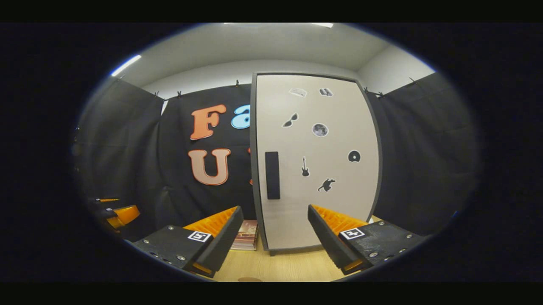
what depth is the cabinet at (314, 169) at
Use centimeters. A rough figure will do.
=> 34
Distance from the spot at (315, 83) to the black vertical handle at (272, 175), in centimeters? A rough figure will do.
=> 36
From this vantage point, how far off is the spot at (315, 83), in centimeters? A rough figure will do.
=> 37
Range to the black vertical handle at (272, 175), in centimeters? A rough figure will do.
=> 33
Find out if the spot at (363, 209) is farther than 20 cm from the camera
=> yes
